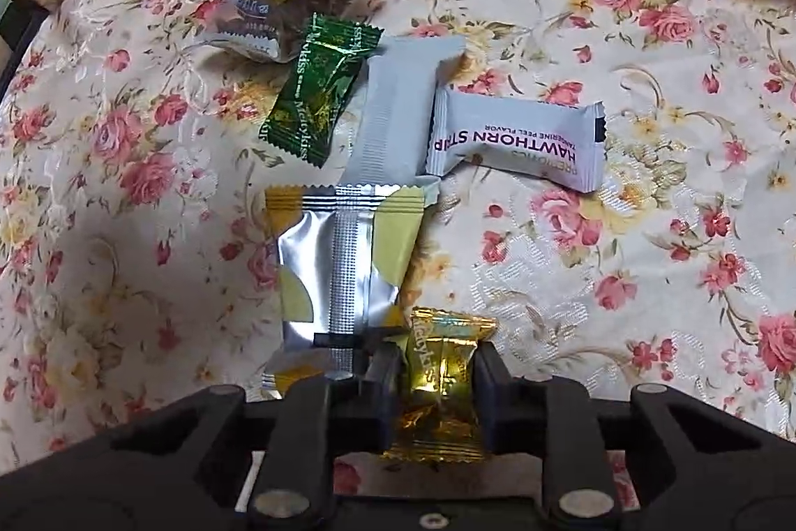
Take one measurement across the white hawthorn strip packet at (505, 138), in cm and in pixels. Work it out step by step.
True size ≈ 6.2 cm
Opposite edges: (432, 130), (603, 149)
Size in the image = √((603 − 432)² + (149 − 130)²) = 172 px
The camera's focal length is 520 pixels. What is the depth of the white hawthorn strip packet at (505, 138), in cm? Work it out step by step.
Depth = focal length × true size / size in the image = 520 × 6.2 / 172 = 18.7 cm
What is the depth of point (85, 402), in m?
0.17
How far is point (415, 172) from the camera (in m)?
0.17
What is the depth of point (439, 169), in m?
0.18
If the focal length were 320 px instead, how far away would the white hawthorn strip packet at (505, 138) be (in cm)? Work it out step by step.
Depth = focal length × true size / size in the image = 320 × 6.2 / 172 = 11.5 cm
